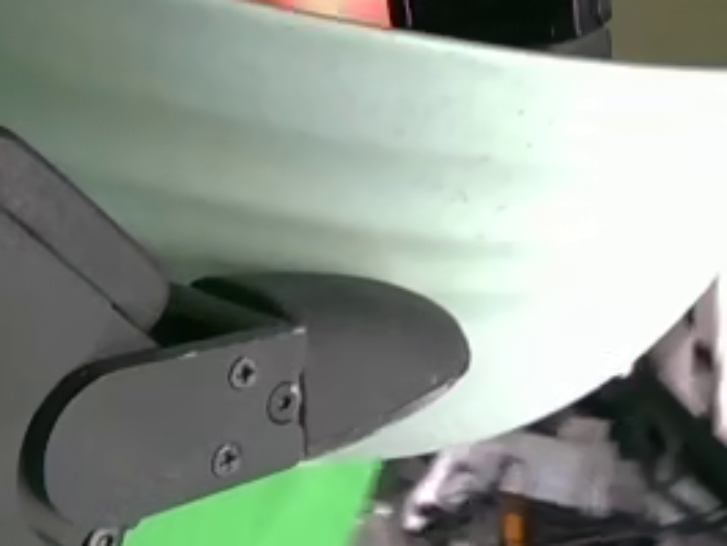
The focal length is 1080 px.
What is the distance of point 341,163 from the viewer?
10.8 centimetres

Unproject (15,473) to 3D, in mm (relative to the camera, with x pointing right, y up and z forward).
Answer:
(-28, -16, 93)

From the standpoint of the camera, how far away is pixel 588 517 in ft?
9.572

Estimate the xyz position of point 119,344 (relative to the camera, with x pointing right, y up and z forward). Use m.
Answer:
(-0.021, -0.006, 0.096)

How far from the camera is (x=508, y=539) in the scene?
309.1 centimetres

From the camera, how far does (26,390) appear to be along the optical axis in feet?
0.299

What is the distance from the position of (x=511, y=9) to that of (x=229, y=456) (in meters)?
0.070

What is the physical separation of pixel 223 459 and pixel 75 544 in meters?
0.015

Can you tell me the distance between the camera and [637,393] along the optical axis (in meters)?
1.942

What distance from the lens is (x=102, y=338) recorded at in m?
0.095

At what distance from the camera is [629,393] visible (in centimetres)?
194.7

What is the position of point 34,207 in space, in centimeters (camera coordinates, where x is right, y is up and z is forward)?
(-2.6, 0.5, 8.8)

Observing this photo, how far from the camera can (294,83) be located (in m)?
0.102

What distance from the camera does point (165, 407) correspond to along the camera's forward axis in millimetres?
98

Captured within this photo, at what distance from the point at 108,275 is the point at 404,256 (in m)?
0.035
